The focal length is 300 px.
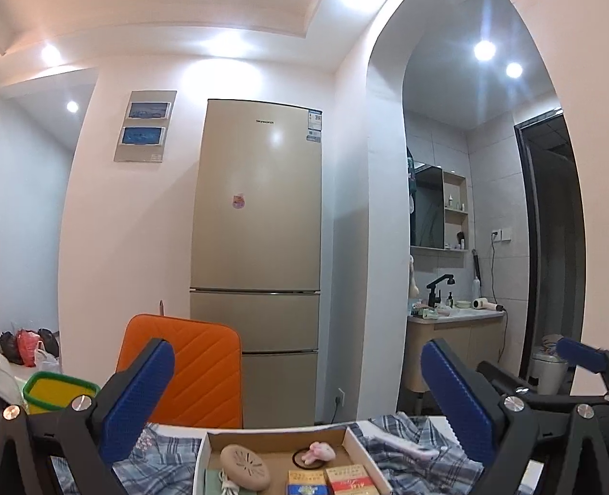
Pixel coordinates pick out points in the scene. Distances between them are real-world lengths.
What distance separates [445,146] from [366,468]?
2.358m

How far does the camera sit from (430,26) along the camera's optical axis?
1.192 m

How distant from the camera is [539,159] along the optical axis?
6.226ft

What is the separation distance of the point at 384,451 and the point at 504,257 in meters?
1.937

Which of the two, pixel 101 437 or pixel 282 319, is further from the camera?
pixel 282 319

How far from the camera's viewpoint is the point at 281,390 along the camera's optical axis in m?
1.121

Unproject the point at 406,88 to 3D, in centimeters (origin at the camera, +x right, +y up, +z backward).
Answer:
(74.0, 115.2, -182.9)

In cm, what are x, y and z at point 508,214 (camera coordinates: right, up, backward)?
(148.5, 24.8, -178.0)

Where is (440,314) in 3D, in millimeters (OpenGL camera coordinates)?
(750, -362, -1477)

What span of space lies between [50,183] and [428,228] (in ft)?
12.512

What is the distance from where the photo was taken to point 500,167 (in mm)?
1843

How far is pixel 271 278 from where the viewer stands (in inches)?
45.31

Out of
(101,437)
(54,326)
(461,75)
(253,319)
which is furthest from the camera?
(54,326)

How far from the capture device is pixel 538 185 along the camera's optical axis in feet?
6.070

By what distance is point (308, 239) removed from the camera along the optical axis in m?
1.206

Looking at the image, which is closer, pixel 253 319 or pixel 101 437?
pixel 101 437

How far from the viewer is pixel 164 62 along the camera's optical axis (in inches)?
61.86

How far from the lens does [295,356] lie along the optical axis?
1151 mm

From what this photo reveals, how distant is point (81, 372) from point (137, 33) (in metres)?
2.196

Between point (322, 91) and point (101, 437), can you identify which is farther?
point (322, 91)

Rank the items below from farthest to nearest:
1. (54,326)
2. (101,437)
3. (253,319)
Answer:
(54,326), (253,319), (101,437)

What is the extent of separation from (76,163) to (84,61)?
0.888 meters

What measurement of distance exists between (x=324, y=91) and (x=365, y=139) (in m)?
0.699
